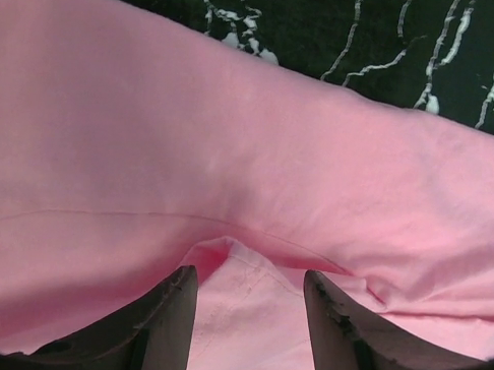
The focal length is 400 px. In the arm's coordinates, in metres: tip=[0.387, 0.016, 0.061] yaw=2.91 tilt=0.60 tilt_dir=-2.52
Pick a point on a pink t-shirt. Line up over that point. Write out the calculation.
Pink t-shirt: pixel (234, 131)
Going straight down, the gripper lands at: (235, 259)
Error right in the image ≈ 0.007 m
Error up in the image ≈ 0.048 m
Image right, in the arm's axes = (cos(yaw), sin(yaw)) = (cos(2.91), sin(2.91)) = (-0.973, 0.230)
Image up, in the arm's axes = (-sin(yaw), cos(yaw)) = (-0.230, -0.973)
Move = error right × image right + error up × image up = 0.007 × (-0.973, 0.230) + 0.048 × (-0.230, -0.973) = (-0.018, -0.045) m
New position = tip + move = (0.387, 0.016) + (-0.018, -0.045) = (0.369, -0.029) m
Length of the move = √((-0.018)² + (-0.045)²) = 0.048 m
Lined up before the move (within 0.02 m)? 0.048 ≥ 0.02, so no
